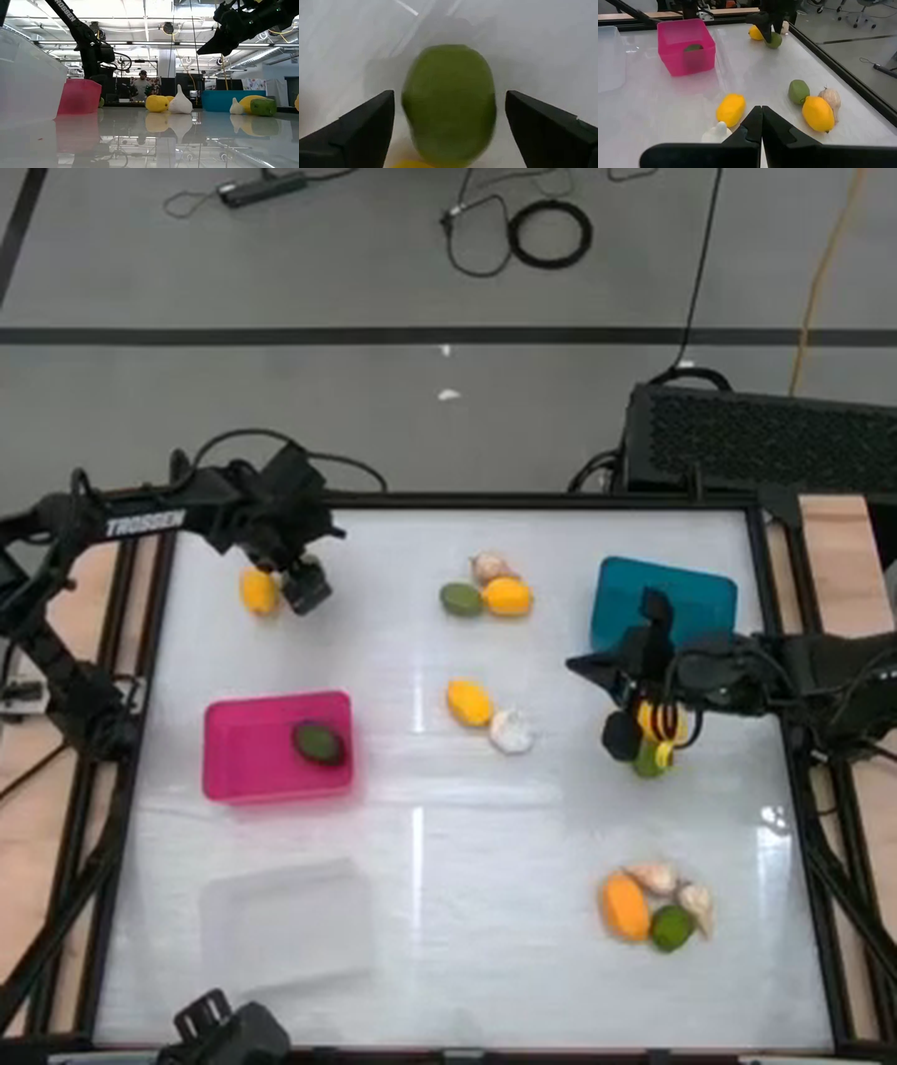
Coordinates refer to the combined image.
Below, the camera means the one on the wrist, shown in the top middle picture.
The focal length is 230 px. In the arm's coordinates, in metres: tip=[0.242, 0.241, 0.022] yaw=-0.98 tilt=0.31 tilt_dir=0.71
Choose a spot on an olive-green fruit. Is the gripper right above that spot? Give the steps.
Olive-green fruit: pixel (449, 111)
Going straight down, the gripper lands at: (452, 104)
Offset right in the image ≈ -0.002 m
Offset up in the image ≈ 0.001 m
Image right, in the arm's axes = (cos(yaw), sin(yaw)) = (cos(-0.98), sin(-0.98)) = (0.557, -0.830)
Image up, in the arm's axes = (-sin(yaw), cos(yaw)) = (0.830, 0.557)
Move = offset right × image right + offset up × image up = -0.002 × (0.557, -0.830) + 0.001 × (0.830, 0.557) = (0.000, 0.002) m
New position = tip + move = (0.242, 0.241) + (0.000, 0.002) = (0.242, 0.243) m
Distance to move = √(0.000² + 0.002²) = 0.002 m
Lined up (within 0.02 m)? 0.002 < 0.02, so yes
